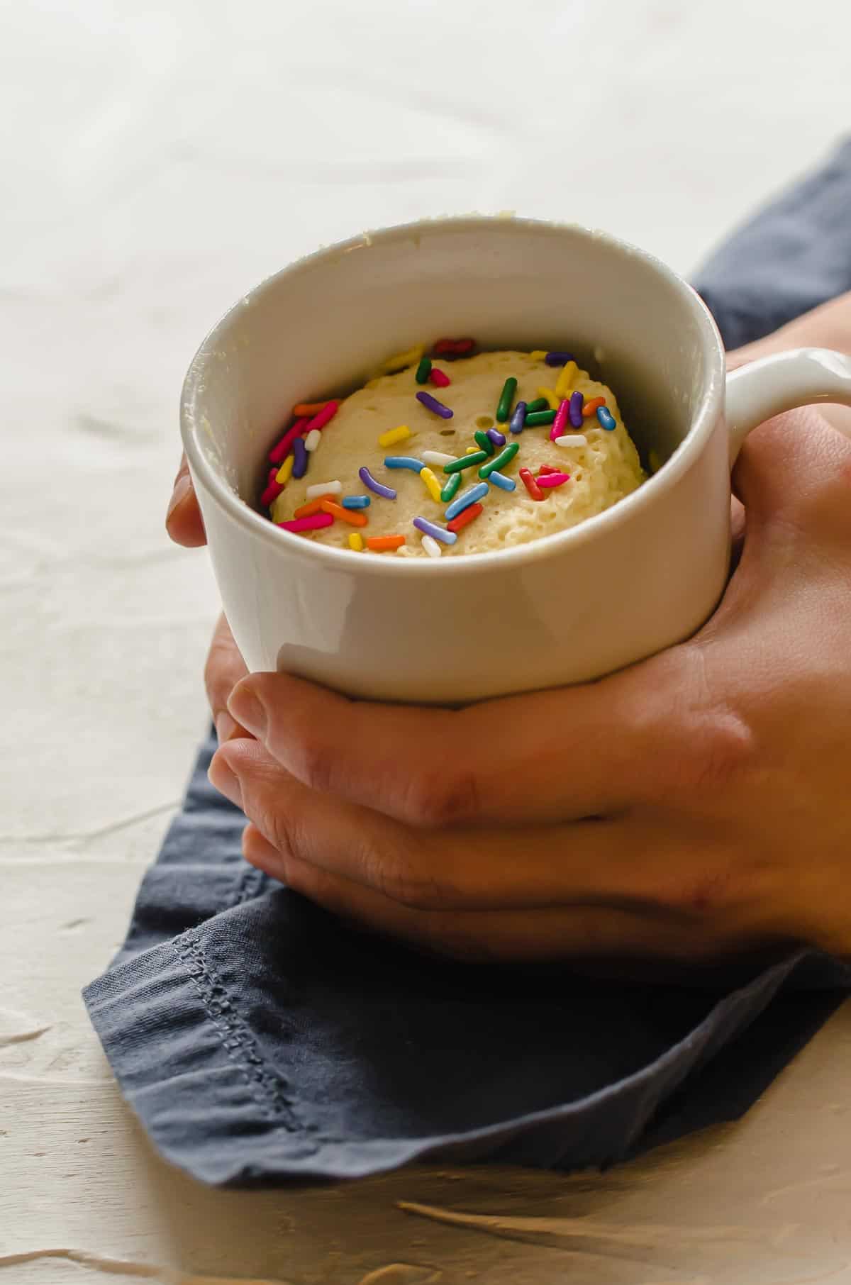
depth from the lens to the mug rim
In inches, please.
It's 13.4 inches away.
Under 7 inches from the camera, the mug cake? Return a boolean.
False
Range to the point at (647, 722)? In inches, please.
Around 14.4 inches.
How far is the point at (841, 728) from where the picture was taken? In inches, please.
The camera is 14.9 inches from the point at (841, 728).
